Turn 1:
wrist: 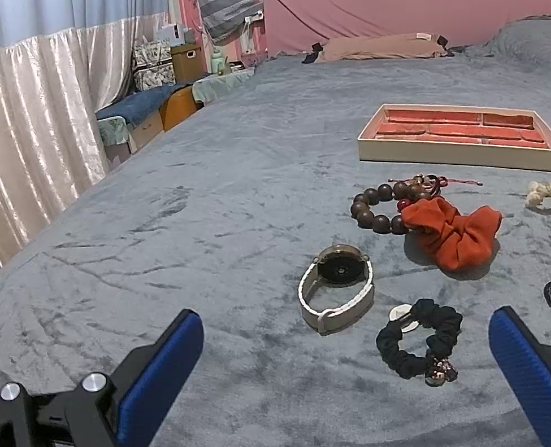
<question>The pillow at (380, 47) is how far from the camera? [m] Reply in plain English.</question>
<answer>The z-distance from the camera to the pillow at (380, 47) is 1.65 m.</answer>
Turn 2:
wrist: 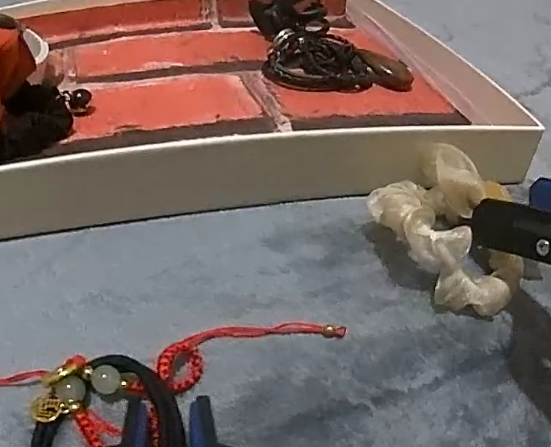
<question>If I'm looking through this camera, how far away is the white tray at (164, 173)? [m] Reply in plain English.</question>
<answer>In camera coordinates, the white tray at (164, 173) has a depth of 0.18 m.</answer>
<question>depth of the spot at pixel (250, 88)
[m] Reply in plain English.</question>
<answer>From where the picture was taken, the spot at pixel (250, 88) is about 0.28 m away.</answer>
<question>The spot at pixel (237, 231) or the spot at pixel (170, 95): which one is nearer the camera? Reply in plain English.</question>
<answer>Between the spot at pixel (170, 95) and the spot at pixel (237, 231), the nearer to the camera turns out to be the spot at pixel (237, 231).</answer>
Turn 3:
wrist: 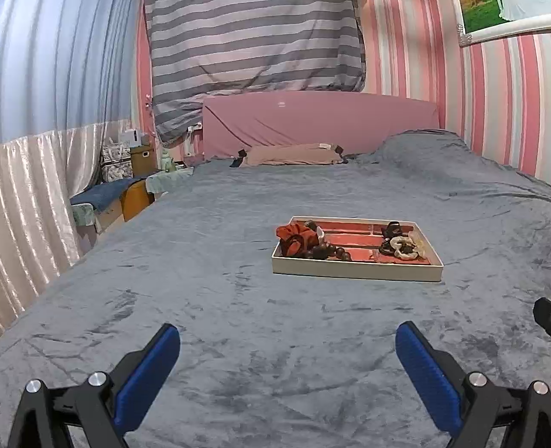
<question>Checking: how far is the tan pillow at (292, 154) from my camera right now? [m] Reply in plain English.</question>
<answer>Looking through the camera, the tan pillow at (292, 154) is about 1.85 m away.</answer>
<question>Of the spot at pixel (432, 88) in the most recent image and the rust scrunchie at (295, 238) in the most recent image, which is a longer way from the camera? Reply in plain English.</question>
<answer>Ranking the spot at pixel (432, 88) in the most recent image and the rust scrunchie at (295, 238) in the most recent image by depth, the farther comes out as the spot at pixel (432, 88) in the most recent image.</answer>
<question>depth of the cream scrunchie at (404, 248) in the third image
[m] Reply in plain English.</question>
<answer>The cream scrunchie at (404, 248) in the third image is at a depth of 0.53 m.</answer>
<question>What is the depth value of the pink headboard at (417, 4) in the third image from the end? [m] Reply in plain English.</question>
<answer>The depth of the pink headboard at (417, 4) in the third image from the end is 1.63 m.</answer>
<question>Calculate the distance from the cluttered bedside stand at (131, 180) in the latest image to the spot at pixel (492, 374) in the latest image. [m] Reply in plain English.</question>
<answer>The real-world distance between the cluttered bedside stand at (131, 180) in the latest image and the spot at pixel (492, 374) in the latest image is approximately 2.28 m.</answer>
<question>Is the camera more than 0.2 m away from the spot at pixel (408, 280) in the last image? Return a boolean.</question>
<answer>True</answer>
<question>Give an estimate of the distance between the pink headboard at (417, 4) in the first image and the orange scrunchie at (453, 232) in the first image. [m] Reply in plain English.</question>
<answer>The distance from the pink headboard at (417, 4) in the first image to the orange scrunchie at (453, 232) in the first image is 1.98 m.</answer>
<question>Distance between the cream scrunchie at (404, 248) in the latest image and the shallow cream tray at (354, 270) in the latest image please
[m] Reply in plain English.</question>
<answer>Measured in 3D, the distance from the cream scrunchie at (404, 248) in the latest image to the shallow cream tray at (354, 270) in the latest image is 0.16 m.</answer>
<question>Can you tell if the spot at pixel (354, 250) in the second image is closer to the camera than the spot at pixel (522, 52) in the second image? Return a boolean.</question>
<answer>True</answer>
